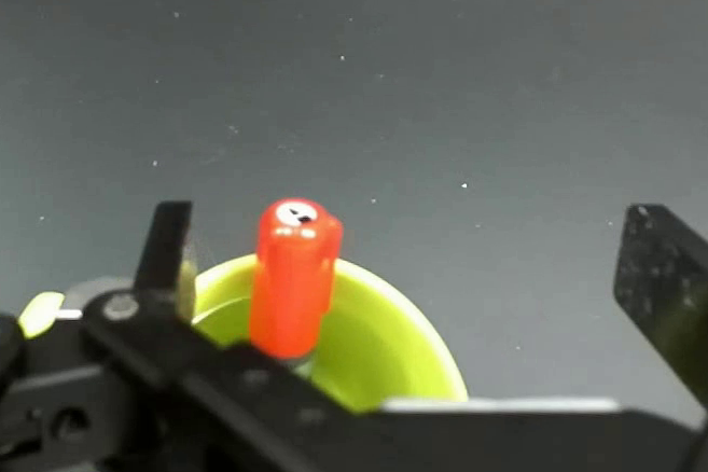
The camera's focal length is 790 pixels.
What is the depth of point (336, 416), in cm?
8.6
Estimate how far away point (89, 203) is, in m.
0.301
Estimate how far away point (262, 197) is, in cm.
31.1
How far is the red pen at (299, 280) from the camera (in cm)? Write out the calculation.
Real size ≈ 1.9 cm
Endpoints: (254, 274), (333, 286)
Size in the image = √((333 - 254)² + (286 - 274)²) = 80 px
Distance from the camera = focal length · real size / size in the image = 790 · 1.9 / 80 = 18.8 cm
